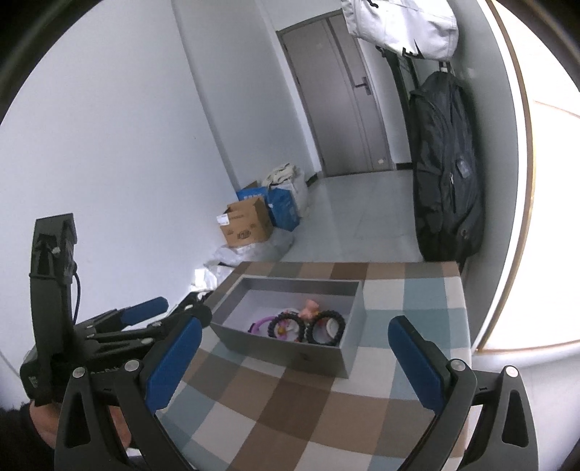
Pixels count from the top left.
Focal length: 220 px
From the lens, the spot at pixel (449, 250) is about 16.3 in away.
Between the spot at pixel (392, 106) and the spot at pixel (185, 111), the one that lies farther from the camera is the spot at pixel (392, 106).
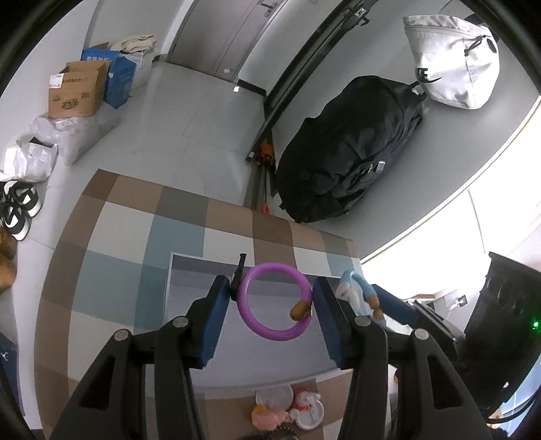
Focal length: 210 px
From the lens, the spot at pixel (145, 80) is about 37.3 in away.
Between the spot at pixel (279, 147) and the spot at pixel (255, 270), the one that lies farther from the camera is the spot at pixel (279, 147).
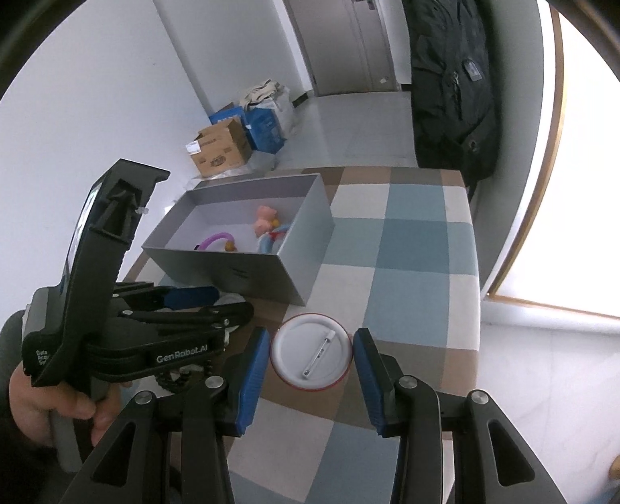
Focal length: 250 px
From the lens, the spot at pixel (376, 151) is about 46.4 in away.
Between the spot at pixel (266, 354) and the spot at pixel (380, 220), the one that lies farther from the camera is the spot at pixel (380, 220).
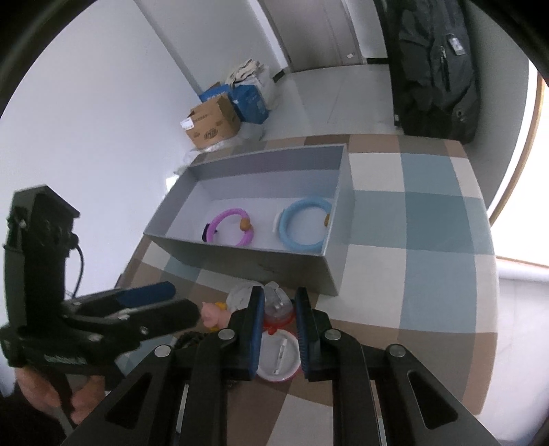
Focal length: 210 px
From the lens, the spot at pixel (157, 303) is about 6.8 in away.
Between the spot at pixel (392, 283) and the spot at pixel (145, 233), the one that lies farther from the camera is the spot at pixel (145, 233).
